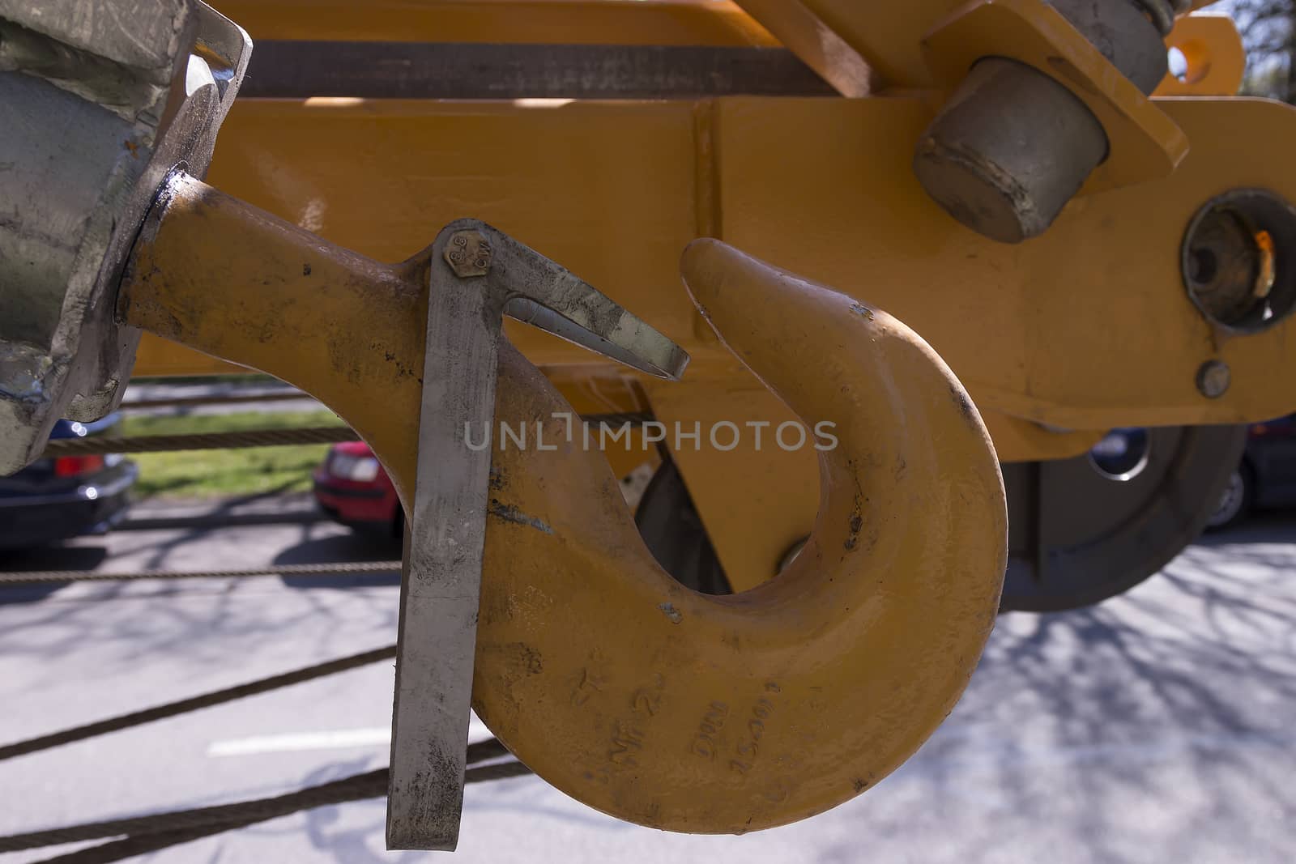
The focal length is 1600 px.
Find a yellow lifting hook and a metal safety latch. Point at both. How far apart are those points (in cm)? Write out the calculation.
Yellow lifting hook: at (585, 563), depth ~ 84.3 cm
Metal safety latch: at (460, 495), depth ~ 82.6 cm
Offset across the image ~ 7.4 cm
Depth offset = 84.3 - 82.6 = 1.7 cm
Straight-line distance = sqrt(offset across the image**2 + depth offset**2) = sqrt(7.4**2 + 1.7**2) = 7.6 cm
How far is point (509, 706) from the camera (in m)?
0.84
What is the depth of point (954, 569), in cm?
85.1
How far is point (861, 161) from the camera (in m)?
1.03
